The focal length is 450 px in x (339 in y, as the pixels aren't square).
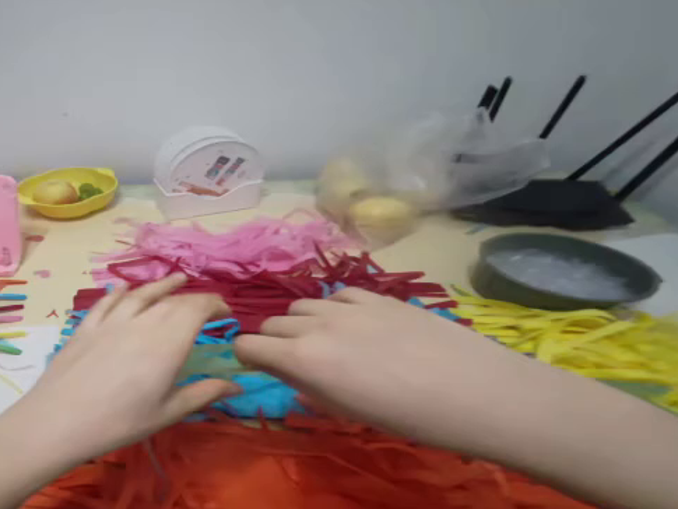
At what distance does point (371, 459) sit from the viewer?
1.399 ft

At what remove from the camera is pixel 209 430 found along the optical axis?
0.400 metres

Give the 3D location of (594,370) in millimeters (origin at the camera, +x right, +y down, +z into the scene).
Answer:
(231, 160, 606)

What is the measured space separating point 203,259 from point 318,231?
0.203 m

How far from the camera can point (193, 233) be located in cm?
70.1

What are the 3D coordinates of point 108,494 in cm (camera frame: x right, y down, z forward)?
(-16.8, 26.6, 31.4)

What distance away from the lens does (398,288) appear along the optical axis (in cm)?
68.0

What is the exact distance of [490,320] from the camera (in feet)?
2.162

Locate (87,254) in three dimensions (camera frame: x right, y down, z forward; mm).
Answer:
(-353, -10, 616)

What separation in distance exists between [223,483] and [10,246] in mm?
492

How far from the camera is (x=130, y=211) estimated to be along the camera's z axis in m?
0.749

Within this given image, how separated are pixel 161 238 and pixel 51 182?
260mm

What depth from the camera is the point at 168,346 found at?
0.208 meters

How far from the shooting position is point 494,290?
69.9 cm

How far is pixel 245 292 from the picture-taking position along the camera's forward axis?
60.7cm
